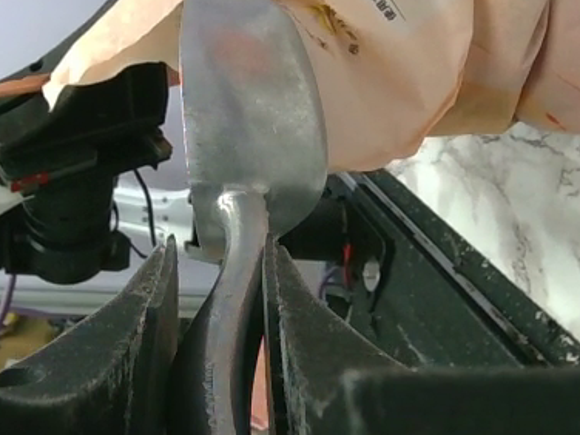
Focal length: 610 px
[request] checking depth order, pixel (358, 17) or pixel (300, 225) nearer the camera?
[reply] Pixel (358, 17).
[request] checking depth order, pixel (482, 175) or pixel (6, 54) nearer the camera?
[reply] Pixel (482, 175).
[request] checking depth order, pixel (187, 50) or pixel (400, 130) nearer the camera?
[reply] Pixel (187, 50).
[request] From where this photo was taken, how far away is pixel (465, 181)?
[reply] About 0.41 m.
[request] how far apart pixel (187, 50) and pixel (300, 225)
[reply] About 0.42 m.
